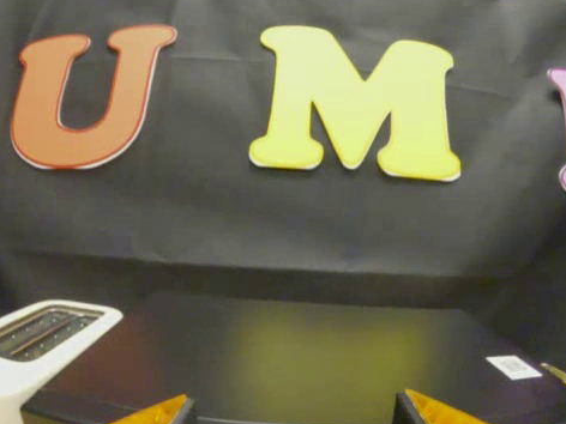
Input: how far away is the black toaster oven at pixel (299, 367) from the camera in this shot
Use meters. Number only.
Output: 0.23
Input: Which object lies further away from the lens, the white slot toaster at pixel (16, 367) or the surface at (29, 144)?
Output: surface at (29, 144)
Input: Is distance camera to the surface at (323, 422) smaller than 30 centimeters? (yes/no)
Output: yes
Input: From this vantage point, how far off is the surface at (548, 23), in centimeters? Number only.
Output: 59
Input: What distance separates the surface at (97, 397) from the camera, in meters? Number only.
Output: 0.17
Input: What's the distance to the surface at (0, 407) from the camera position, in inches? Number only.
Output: 6
